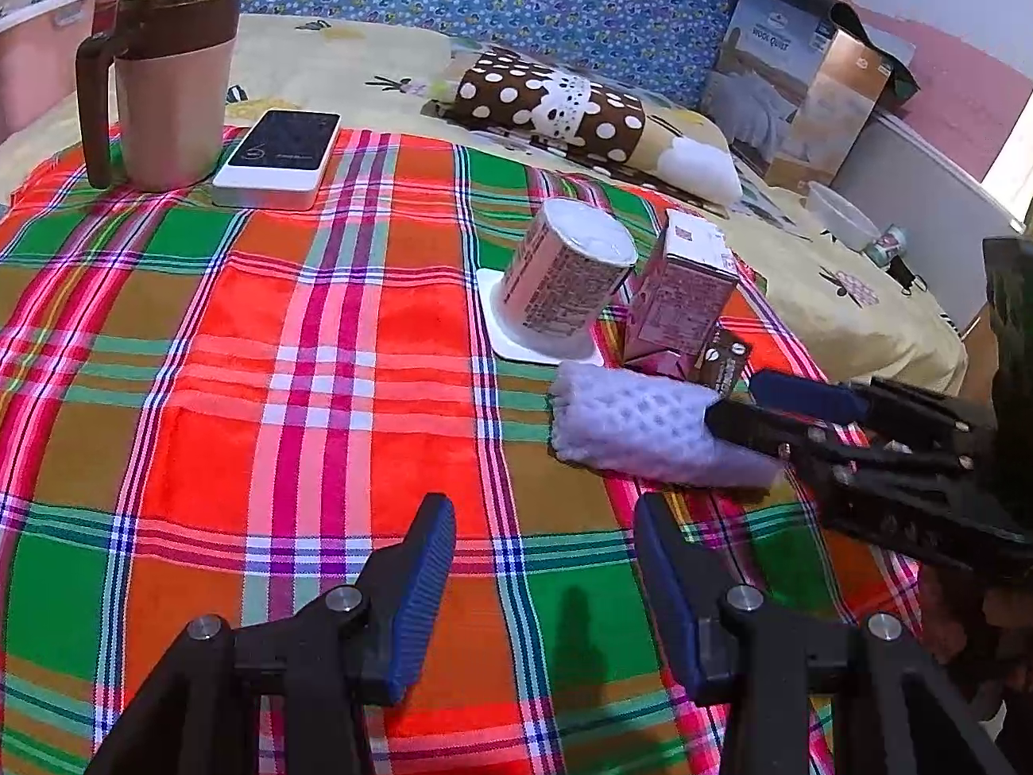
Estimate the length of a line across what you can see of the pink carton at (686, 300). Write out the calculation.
Real size ≈ 4.2 cm
Edges: (640, 280), (720, 315)
Size in the image = sqrt((720 - 640)^2 + (315 - 280)^2) = 87 px
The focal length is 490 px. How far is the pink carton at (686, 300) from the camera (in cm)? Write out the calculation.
Distance = focal length * real size / size in the image = 490 * 4.2 / 87 = 23.7 cm
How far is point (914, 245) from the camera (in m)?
1.013
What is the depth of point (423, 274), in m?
0.238
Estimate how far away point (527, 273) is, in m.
0.211
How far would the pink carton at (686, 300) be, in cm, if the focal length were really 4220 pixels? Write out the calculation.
Distance = focal length * real size / size in the image = 4220 * 4.2 / 87 = 203.7 cm
